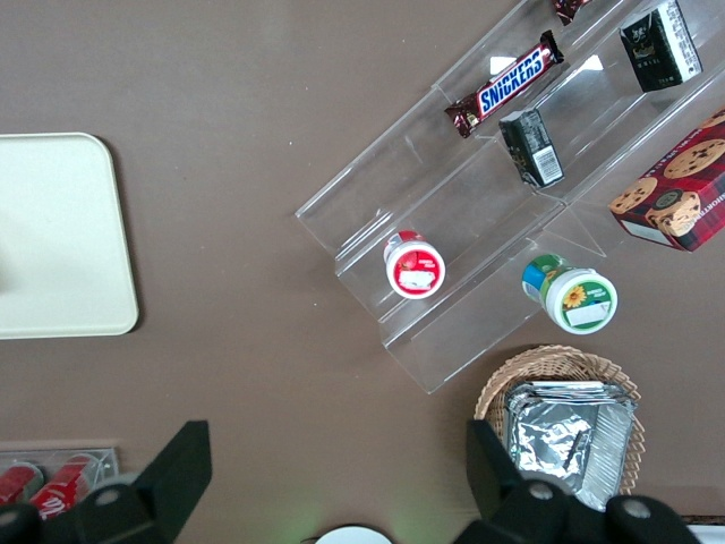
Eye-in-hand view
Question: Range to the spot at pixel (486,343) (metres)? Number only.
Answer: 0.537

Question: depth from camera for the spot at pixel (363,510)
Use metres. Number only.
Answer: 0.698

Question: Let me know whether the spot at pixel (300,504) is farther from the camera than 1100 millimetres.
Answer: no

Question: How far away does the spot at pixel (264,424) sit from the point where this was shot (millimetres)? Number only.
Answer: 651

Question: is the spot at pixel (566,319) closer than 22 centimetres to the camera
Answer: no

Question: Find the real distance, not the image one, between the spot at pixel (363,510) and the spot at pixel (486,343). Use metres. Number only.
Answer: 0.359

